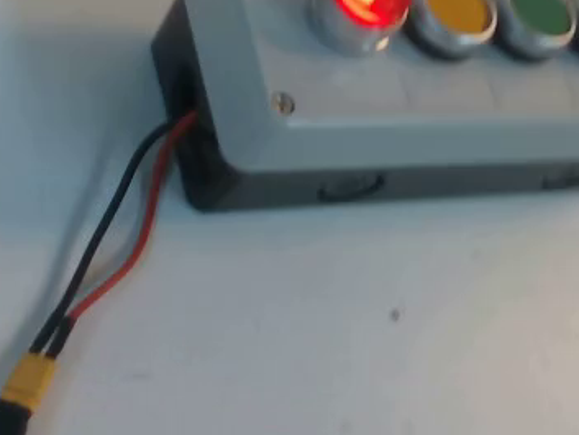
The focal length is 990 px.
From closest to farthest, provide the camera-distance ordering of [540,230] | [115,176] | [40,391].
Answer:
[40,391] < [115,176] < [540,230]

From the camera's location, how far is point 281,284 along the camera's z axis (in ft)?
1.120

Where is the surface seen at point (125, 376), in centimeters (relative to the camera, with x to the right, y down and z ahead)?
(-5.0, 4.8, 30.6)

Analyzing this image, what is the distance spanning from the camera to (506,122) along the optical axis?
0.312 metres

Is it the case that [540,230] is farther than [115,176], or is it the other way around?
[540,230]

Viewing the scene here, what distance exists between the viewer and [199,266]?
33.3 cm

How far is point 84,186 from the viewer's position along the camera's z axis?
333 millimetres

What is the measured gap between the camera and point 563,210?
1.337 ft

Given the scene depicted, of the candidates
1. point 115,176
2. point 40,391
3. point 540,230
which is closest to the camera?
point 40,391

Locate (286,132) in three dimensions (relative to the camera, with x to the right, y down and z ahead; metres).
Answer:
(-0.001, -0.024, 0.284)

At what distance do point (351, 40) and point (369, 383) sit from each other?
11.8 centimetres

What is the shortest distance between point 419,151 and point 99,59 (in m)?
0.123

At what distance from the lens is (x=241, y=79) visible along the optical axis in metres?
0.295

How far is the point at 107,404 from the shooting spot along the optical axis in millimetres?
300

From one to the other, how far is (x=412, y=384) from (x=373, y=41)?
4.80 inches

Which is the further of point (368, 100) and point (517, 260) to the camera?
point (517, 260)

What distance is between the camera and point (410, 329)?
0.352 metres

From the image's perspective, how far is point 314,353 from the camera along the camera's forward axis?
0.334 m

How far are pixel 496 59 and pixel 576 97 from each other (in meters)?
0.031

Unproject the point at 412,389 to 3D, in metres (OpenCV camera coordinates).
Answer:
(0.042, 0.059, 0.340)

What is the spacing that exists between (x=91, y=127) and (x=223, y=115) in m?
0.061

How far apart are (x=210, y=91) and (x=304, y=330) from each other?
0.086 meters

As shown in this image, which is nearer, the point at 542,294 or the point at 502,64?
the point at 502,64
